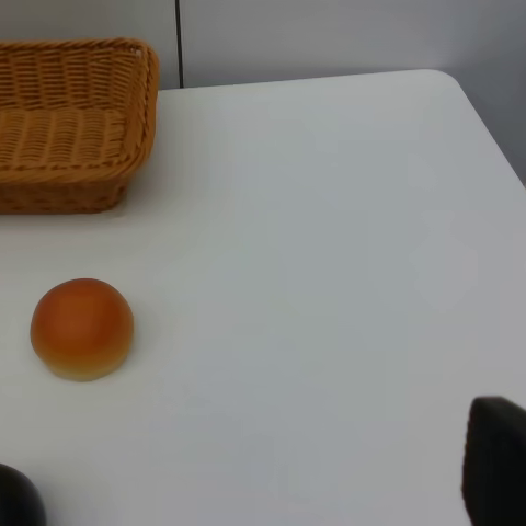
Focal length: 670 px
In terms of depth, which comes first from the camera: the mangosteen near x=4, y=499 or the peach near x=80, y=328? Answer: The mangosteen
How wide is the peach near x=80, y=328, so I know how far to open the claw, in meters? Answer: 0.064 meters
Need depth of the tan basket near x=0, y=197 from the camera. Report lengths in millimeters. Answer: 525 millimeters
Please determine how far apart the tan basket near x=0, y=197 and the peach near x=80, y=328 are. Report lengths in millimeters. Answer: 167 millimeters
